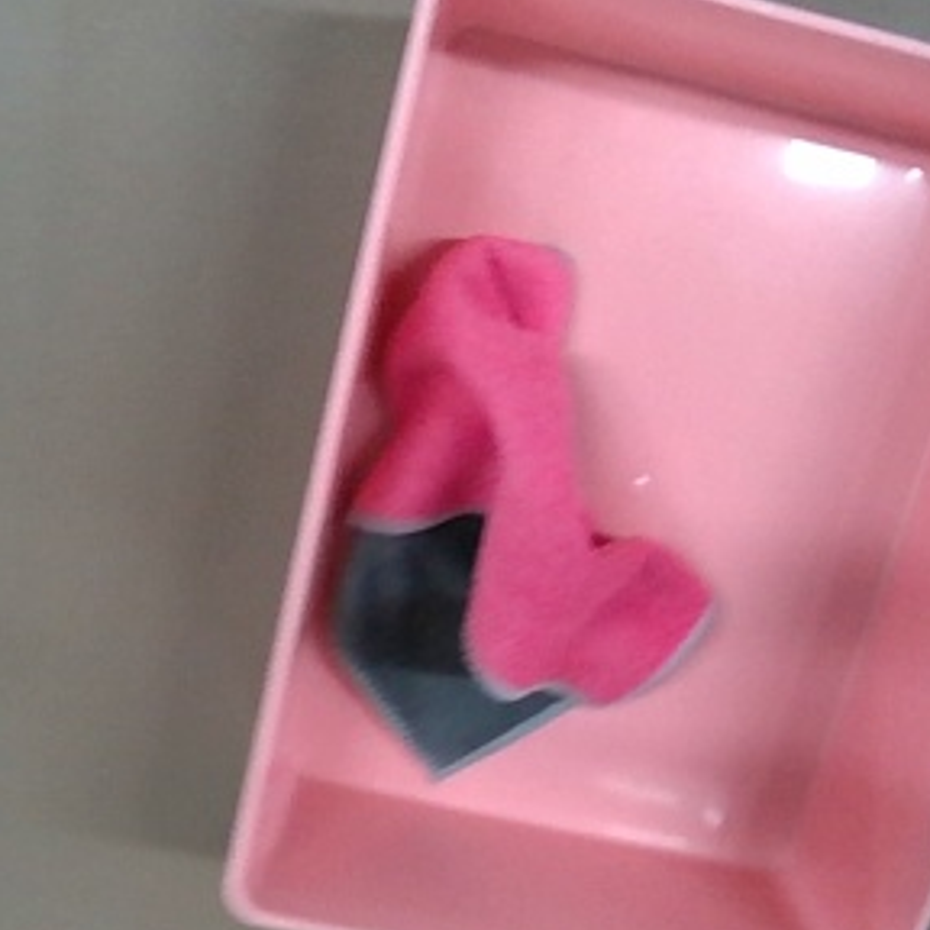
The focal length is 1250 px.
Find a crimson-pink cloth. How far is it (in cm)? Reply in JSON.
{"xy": [586, 611], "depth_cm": 46.0}
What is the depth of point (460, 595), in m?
0.48
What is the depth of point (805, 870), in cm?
51.6
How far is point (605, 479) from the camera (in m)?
0.49
